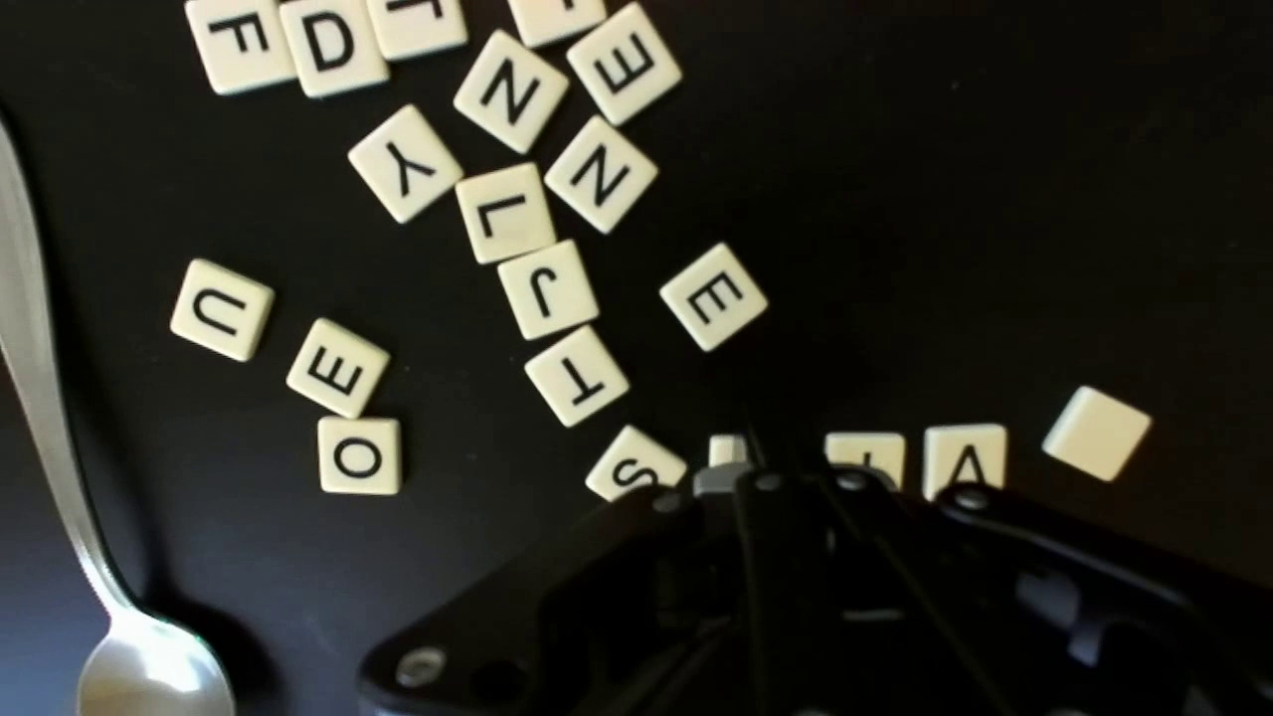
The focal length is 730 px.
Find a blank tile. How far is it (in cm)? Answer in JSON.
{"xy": [1097, 433], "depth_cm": 18.0}
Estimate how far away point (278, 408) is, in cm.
17.8
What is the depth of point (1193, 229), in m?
0.17
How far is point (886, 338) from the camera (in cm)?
17.4
